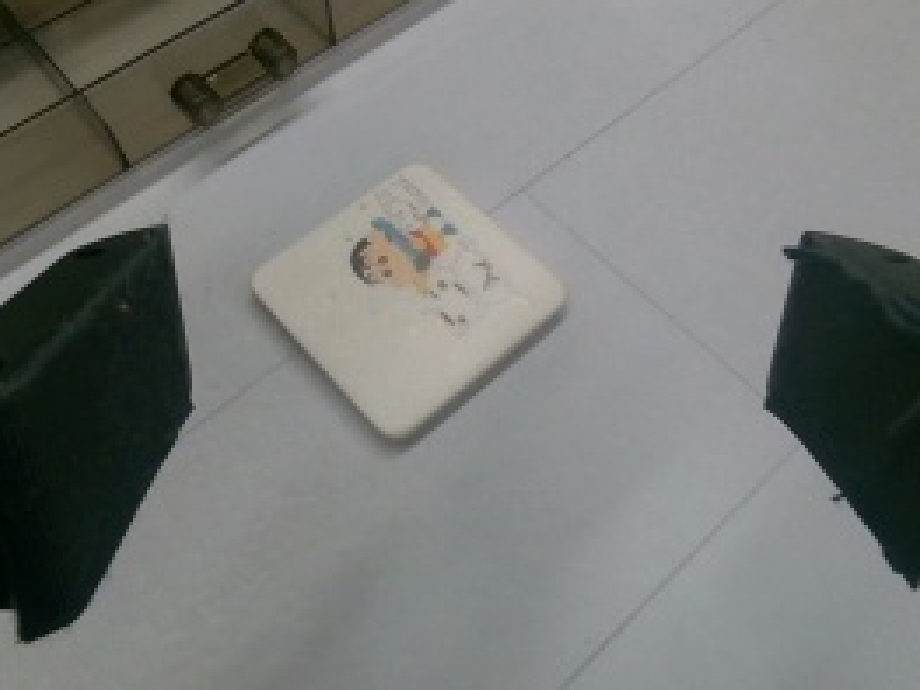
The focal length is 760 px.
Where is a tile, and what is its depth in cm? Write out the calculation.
Position in the image: (404, 295)
Edges: (323, 367), (490, 218)
Size in the image = √((490 - 323)² + (367 - 218)²) = 224 px
Actual size ≈ 5.6 cm
Distance = focal length × actual size / size in the image = 760 × 5.6 / 224 = 19.0 cm
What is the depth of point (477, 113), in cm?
21.5
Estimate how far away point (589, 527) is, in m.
0.160
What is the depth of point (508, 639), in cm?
15.1
